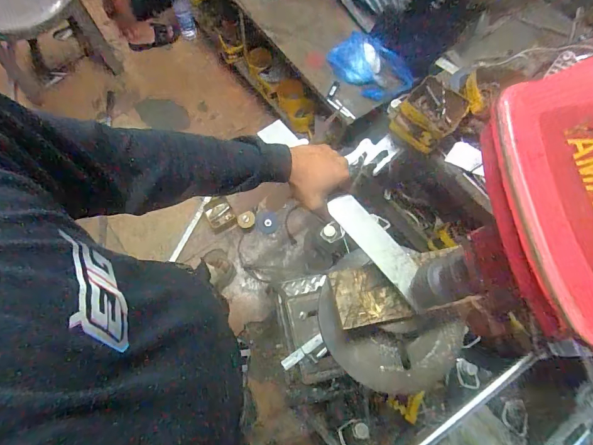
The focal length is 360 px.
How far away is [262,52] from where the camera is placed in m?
1.521

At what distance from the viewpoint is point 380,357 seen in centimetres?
61.5

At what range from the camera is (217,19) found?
1.553 meters

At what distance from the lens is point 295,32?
1.422 m

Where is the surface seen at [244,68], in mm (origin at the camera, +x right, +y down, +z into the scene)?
(-248, -713, 1642)

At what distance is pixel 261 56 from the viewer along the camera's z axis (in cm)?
153.3

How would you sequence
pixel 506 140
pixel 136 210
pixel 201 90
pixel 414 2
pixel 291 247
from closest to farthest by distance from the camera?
pixel 506 140
pixel 136 210
pixel 414 2
pixel 291 247
pixel 201 90

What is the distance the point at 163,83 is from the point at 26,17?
643 mm

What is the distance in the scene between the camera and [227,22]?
1.526 meters

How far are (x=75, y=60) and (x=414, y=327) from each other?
6.491 ft

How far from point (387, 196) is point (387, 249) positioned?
68.1 cm

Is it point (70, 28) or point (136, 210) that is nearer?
point (136, 210)

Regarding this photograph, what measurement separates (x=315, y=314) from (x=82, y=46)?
167.9 cm

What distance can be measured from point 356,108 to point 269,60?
47.4cm

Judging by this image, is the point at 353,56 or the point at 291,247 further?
the point at 291,247

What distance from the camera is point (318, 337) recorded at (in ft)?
3.199

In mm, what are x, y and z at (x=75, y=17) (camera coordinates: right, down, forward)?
(-984, -910, 1511)

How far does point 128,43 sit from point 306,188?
5.698ft

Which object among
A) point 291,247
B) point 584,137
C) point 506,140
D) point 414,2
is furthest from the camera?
point 291,247

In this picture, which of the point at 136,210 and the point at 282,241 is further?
the point at 282,241

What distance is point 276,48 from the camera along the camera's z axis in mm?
1464

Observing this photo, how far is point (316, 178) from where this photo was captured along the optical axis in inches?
20.65

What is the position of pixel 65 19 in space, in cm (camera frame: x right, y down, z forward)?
(-103.4, -90.9, 151.5)
